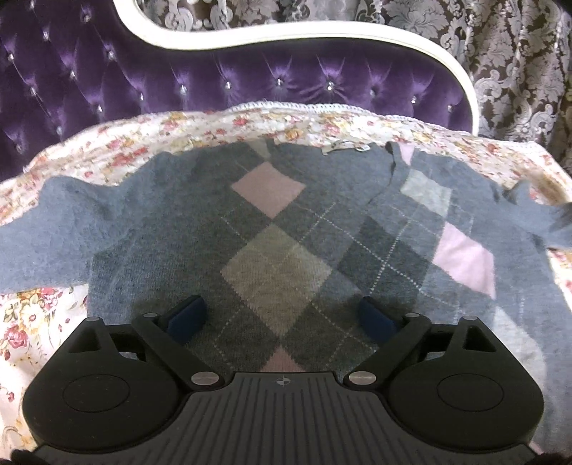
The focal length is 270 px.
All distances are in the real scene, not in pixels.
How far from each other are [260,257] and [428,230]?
5.25 inches

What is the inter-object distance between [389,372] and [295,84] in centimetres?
48.7

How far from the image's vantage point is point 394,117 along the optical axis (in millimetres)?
438

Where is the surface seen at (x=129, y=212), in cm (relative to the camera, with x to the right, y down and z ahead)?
(-12.4, -2.1, 18.9)

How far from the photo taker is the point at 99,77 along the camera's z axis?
1.189ft

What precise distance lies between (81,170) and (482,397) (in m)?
0.401

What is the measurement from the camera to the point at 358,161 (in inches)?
10.63

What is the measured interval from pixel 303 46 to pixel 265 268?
443mm

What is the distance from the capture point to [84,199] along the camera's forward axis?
0.184m

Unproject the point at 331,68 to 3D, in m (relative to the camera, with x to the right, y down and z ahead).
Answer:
(0.090, -0.312, 0.413)

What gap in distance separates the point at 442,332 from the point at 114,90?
0.600 meters

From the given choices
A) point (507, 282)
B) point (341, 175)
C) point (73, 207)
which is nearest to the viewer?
point (507, 282)

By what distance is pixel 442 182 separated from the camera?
0.821 feet

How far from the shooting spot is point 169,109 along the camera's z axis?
1.456 ft

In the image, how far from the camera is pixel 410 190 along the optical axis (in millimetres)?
233

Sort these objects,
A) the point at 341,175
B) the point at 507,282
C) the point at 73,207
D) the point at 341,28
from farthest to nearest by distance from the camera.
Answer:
the point at 341,28 → the point at 341,175 → the point at 73,207 → the point at 507,282

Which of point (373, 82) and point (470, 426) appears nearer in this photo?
point (470, 426)

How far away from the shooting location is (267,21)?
1.289ft

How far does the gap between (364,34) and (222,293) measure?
0.522 m

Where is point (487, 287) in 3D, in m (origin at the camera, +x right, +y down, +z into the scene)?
(0.144, 0.034, 0.144)

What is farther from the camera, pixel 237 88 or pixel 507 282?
pixel 237 88

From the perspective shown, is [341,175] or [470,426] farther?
[341,175]

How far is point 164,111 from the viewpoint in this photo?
1.457 ft
